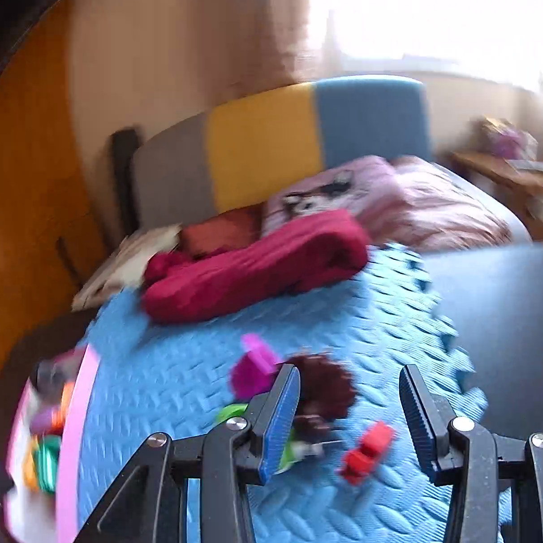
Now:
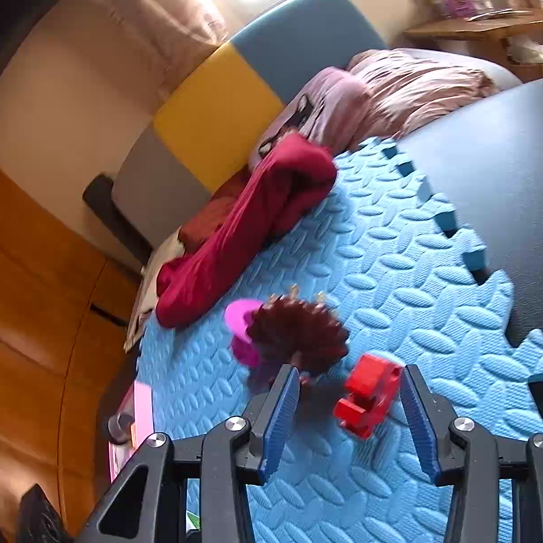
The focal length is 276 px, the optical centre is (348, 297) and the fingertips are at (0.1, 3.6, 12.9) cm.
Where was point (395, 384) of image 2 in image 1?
[385, 448]
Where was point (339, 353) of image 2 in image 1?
[342, 412]
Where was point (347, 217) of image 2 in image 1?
[365, 305]
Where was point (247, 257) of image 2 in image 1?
[260, 296]
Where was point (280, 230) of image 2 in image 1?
[300, 287]
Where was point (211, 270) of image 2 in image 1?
[222, 289]
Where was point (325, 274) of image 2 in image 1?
[335, 345]
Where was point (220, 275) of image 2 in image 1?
[228, 298]
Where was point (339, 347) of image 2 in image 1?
[344, 405]
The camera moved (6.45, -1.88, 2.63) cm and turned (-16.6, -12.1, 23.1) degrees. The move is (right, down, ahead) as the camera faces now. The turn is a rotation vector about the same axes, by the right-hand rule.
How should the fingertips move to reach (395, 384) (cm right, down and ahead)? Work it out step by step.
Same point in image 1: (385, 448)
Lens distortion: too large to triangulate
Estimated depth ≈ 14.5 cm
Right of the camera ≈ 2.6 cm
Down from the camera ≈ 4.8 cm
Offset = (right, down, depth) - fingertips = (2.6, 4.8, 14.5) - (0.1, 3.6, 12.9) = (2.5, 1.2, 1.6) cm
Is that point where the fingertips would close? maybe
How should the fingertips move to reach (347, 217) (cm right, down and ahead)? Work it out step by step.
Same point in image 1: (365, 305)
Lens distortion: small
With the camera's turn undone = (365, 305) rotated by (16.6, 12.1, -23.1) degrees = (411, 204)
Parallax in x = 411 - 347 = 64 px
Pixels from centre = 411 - 348 = 63 px
Depth = (focal length * move right - pixels from centre * move ahead) / parallax = (276 * 6.45 - 63 * 2.63) / 64 = (1780.2 - 165.69) / 64 = 1614.51 / 64 = 25.2 cm
Right of the camera ≈ -0.1 cm
Down from the camera ≈ -7.6 cm
Offset = (right, down, depth) - fingertips = (-0.1, -7.6, 25.2) - (0.1, 3.6, 12.9) = (-0.2, -11.2, 12.3) cm
Is that point where the fingertips would close? no
